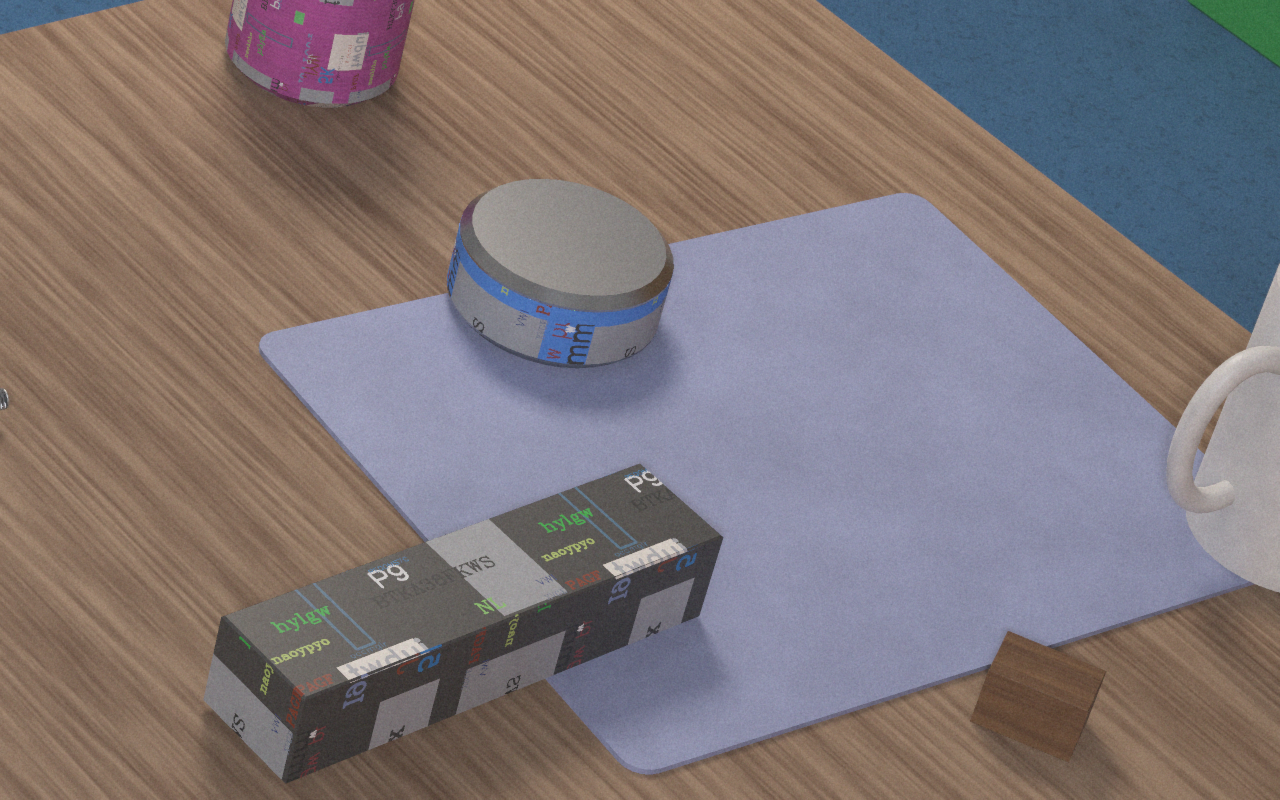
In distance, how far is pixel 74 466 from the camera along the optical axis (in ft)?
4.666

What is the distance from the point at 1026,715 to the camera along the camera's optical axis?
4.631 ft

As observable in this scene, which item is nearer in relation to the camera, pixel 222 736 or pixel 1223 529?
pixel 222 736

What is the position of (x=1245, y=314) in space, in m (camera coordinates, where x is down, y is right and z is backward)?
(-0.061, 0.432, -2.839)

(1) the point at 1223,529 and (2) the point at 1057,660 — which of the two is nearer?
(2) the point at 1057,660

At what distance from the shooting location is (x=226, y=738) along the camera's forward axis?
52.20 inches

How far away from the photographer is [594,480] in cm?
141.7

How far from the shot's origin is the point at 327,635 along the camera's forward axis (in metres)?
1.316

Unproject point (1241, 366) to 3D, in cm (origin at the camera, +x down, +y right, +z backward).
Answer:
(-1.2, 22.2, -146.7)

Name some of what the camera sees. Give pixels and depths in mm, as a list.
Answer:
- can (559, 273): 1522 mm
- mug (1236, 456): 1510 mm

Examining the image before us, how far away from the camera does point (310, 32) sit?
1.617 meters

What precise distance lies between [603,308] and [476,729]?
0.220m

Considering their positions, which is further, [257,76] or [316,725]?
[257,76]

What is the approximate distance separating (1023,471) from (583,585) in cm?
25.0

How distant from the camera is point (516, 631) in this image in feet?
4.435

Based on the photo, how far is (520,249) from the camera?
1.529 m

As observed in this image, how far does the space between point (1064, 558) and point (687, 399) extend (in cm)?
15.7

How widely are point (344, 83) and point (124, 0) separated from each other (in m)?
1.235
